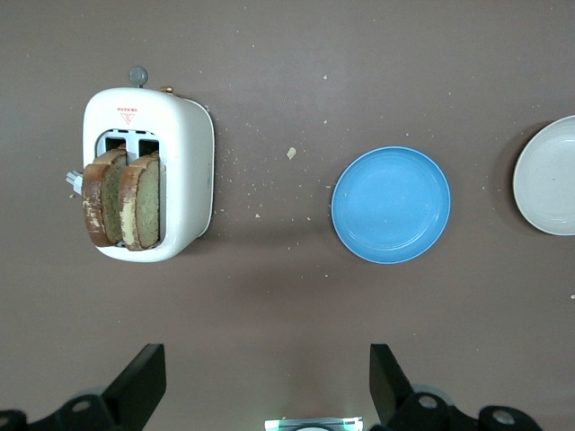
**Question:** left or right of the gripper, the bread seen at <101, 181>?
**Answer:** Left.

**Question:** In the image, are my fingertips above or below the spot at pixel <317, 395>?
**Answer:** Above.

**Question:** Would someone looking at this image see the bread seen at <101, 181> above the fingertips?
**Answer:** Yes.

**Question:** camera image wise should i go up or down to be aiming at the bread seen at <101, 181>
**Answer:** Up.

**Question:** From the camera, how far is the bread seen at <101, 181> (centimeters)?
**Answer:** 36.7 cm.

